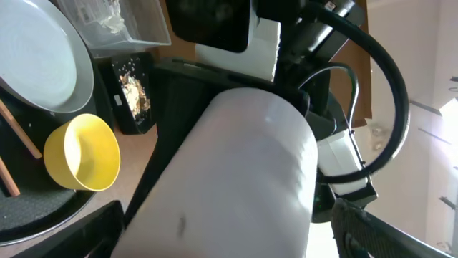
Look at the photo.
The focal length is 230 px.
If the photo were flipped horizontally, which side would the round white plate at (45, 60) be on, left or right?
right
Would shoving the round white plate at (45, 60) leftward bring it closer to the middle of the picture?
no
